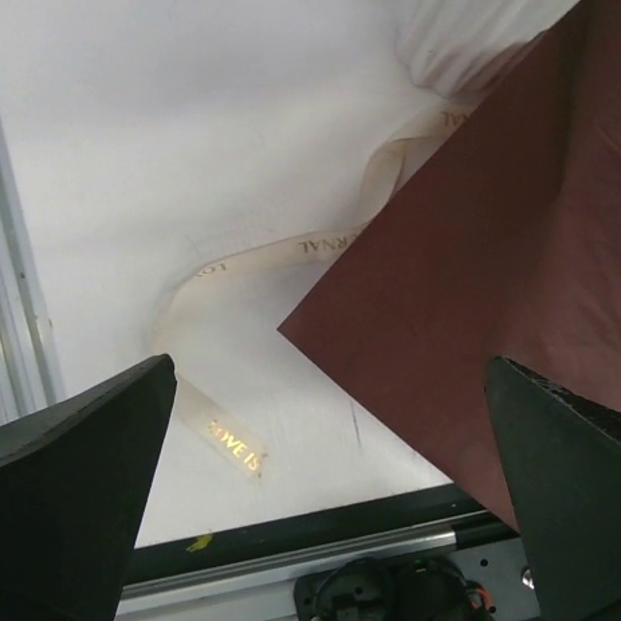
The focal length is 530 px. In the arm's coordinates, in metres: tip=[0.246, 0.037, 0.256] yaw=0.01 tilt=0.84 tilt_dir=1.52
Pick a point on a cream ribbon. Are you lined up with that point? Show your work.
Cream ribbon: pixel (197, 409)
Where the gripper would land if lowered straight down: (314, 329)
Offset right in the picture: about -0.084 m
Offset up in the picture: about -0.069 m
Picture right, in the arm's axes = (cos(yaw), sin(yaw)) = (cos(0.01), sin(0.01)) = (1.000, 0.010)
Picture up, in the arm's axes = (-sin(yaw), cos(yaw)) = (-0.010, 1.000)
Move = offset right * picture right + offset up * picture up = -0.084 * (1.000, 0.010) + (-0.069) * (-0.010, 1.000) = (-0.083, -0.070) m
Goal = tip + move = (0.246, 0.037) + (-0.083, -0.070) = (0.163, -0.033) m
Length of the move = sqrt((-0.083)^2 + (-0.070)^2) = 0.109 m
Lined up (within 0.02 m)? 0.109 >= 0.02, so no
